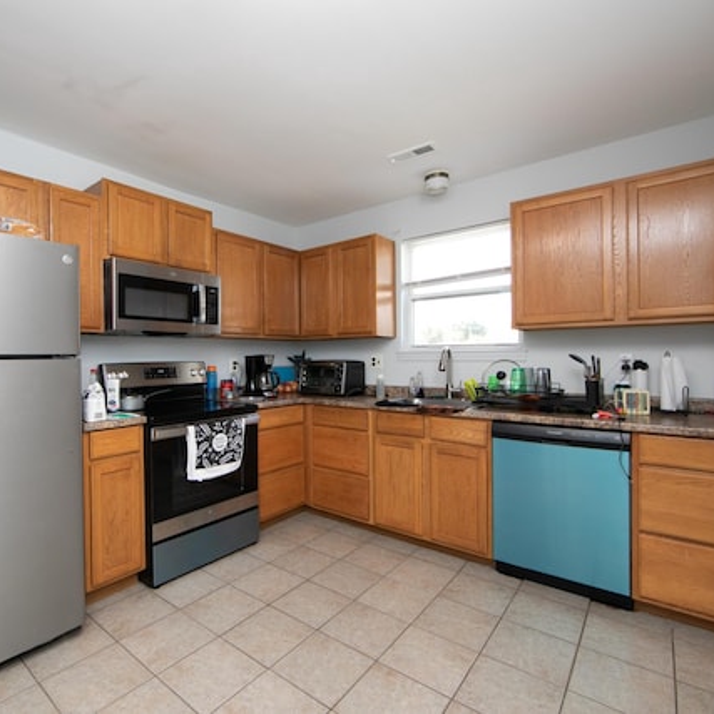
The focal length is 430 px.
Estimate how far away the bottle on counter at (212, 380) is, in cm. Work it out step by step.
Edge pixels: (212, 364), (212, 400)
Physical span ≈ 29.6 cm
Span in the image = 400 - 364 = 36 px
Distance = focal length × physical span / span in the image = 430 × 29.6 / 36 = 353.6 cm
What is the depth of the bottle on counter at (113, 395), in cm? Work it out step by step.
Edge pixels: (112, 373), (112, 412)
Physical span ≈ 24.4 cm
Span in the image = 412 - 373 = 39 px
Distance = focal length × physical span / span in the image = 430 × 24.4 / 39 = 269.0 cm
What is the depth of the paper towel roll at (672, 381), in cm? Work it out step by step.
Edge pixels: (671, 351), (671, 412)
Physical span ≈ 34.1 cm
Span in the image = 412 - 351 = 61 px
Distance = focal length × physical span / span in the image = 430 × 34.1 / 61 = 240.4 cm
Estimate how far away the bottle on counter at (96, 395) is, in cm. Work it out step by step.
Edge pixels: (91, 369), (96, 422)
Physical span ≈ 28.6 cm
Span in the image = √((96 - 91)² + (422 - 369)²) = 53 px
Distance = focal length × physical span / span in the image = 430 × 28.6 / 53 = 232.0 cm
